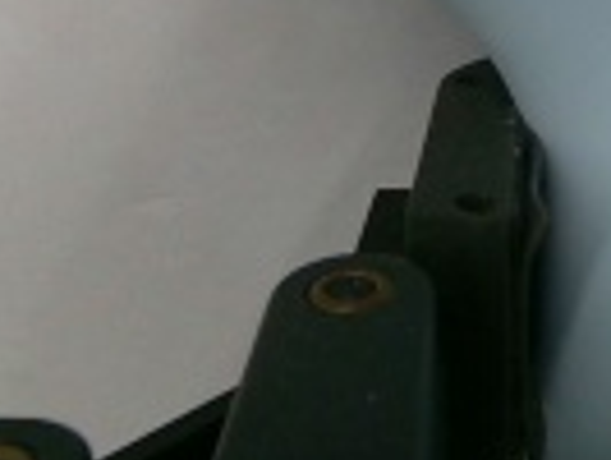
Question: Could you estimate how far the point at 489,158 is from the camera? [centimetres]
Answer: about 8cm

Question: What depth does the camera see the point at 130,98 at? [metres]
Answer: about 0.12m

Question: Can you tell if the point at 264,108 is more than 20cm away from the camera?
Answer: no

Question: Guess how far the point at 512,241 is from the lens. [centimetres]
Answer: about 8cm

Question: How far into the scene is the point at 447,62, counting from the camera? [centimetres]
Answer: about 11cm

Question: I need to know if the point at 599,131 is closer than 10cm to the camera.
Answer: yes

